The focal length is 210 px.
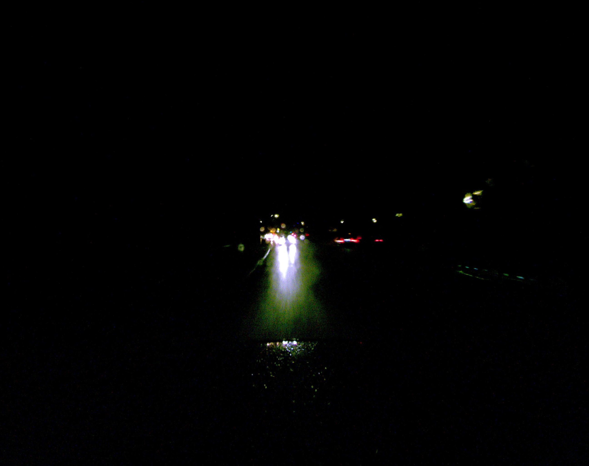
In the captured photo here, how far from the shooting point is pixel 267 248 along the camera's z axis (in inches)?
867

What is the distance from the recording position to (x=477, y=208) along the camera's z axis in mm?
36987

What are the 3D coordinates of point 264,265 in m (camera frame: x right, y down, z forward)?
(-1.67, 1.64, 11.12)

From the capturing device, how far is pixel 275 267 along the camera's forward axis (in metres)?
10.6

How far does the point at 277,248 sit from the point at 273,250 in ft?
9.16

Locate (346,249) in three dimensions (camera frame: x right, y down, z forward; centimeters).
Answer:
(499, 137, 2017)

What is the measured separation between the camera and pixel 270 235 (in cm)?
6996

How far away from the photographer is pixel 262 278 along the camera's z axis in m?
8.04

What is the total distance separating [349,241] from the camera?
18.1 metres

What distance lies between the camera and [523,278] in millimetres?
6784

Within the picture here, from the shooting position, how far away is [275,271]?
30.1 ft

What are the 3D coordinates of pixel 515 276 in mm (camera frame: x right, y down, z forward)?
(7573, 1425, 7110)

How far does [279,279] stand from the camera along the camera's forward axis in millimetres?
7749

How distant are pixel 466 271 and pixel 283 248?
54.4ft
